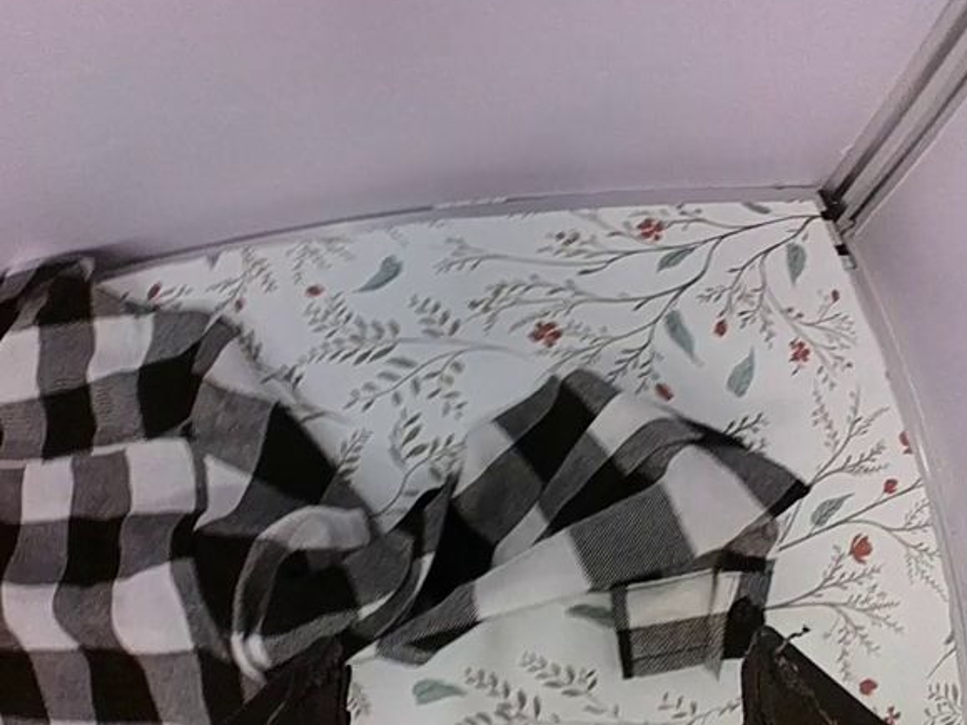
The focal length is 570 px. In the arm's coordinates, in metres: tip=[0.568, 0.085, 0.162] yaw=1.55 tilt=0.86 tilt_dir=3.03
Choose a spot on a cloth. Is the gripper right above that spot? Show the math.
Cloth: at (187, 543)
Spot straight below the gripper: (511, 634)
Gap right in the picture ≈ -0.143 m
Gap up in the picture ≈ 0.030 m
Picture right, in the arm's axes = (cos(yaw), sin(yaw)) = (cos(1.55), sin(1.55)) = (0.021, 1.000)
Picture up, in the arm's axes = (-sin(yaw), cos(yaw)) = (-1.000, 0.021)
Move = gap right × picture right + gap up × picture up = -0.143 × (0.021, 1.000) + 0.030 × (-1.000, 0.021) = (-0.033, -0.142) m
New position = tip + move = (0.568, 0.085) + (-0.033, -0.142) = (0.535, -0.057) m
Length of the move = √((-0.033)² + (-0.142)²) = 0.146 m
Lined up (within 0.02 m)? 0.146 ≥ 0.02, so no
